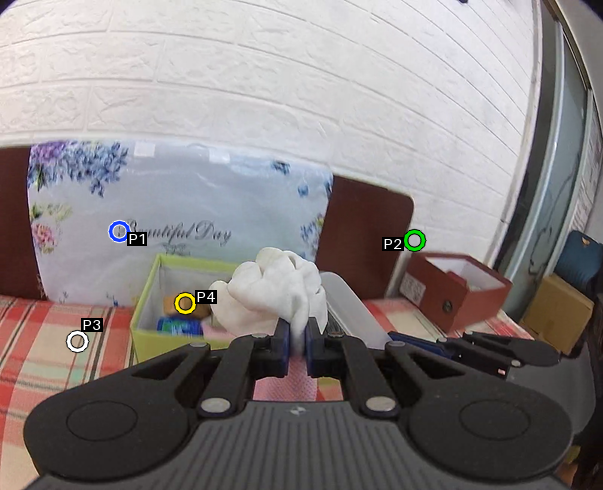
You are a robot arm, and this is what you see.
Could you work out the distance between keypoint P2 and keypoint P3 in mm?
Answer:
693 millimeters
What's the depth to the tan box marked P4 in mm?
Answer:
318 millimeters
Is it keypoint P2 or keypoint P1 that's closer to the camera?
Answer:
Keypoint P1
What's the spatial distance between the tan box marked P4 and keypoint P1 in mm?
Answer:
156 millimeters
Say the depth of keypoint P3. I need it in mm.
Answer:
288 millimeters
